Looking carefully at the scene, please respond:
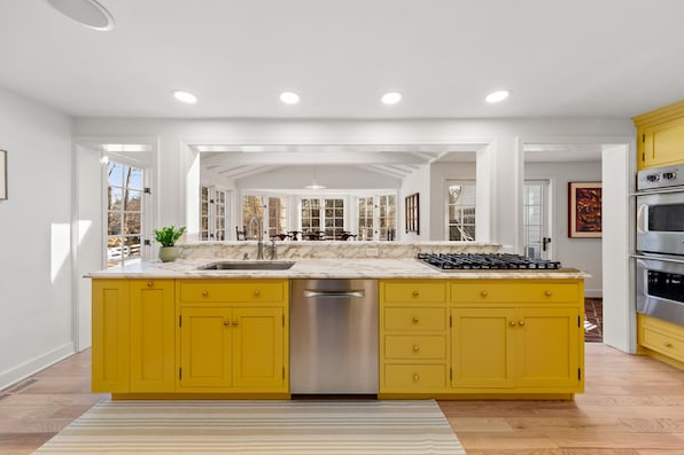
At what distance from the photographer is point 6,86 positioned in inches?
94.4

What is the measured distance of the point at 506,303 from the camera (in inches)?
88.9

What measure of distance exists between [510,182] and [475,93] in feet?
3.04

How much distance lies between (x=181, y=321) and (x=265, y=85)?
1.64 metres

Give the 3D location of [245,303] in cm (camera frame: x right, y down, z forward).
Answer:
(-62, 48, 226)

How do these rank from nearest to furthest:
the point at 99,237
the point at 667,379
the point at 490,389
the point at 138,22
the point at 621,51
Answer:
the point at 138,22, the point at 621,51, the point at 490,389, the point at 667,379, the point at 99,237

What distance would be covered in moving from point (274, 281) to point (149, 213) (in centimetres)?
247

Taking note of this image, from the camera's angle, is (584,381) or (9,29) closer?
(9,29)

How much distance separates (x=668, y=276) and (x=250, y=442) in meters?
3.33

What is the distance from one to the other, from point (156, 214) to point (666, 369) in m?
4.34

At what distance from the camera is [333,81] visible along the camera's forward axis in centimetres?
231

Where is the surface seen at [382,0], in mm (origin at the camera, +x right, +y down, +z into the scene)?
(172, -962, 1484)

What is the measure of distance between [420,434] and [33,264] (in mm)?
3018

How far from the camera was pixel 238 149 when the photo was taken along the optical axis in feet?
10.3

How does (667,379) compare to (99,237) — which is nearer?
(667,379)

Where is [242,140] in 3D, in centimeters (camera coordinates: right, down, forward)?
(-86, -76, 304)

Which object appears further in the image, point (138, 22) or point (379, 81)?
point (379, 81)

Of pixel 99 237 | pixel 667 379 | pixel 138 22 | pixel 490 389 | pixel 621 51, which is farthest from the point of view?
pixel 99 237

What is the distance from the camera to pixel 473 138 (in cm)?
307

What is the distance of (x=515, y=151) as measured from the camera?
306 centimetres

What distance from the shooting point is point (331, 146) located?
3.08 meters

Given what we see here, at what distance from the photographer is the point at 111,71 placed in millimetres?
2131

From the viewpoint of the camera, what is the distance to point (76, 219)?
3066 mm
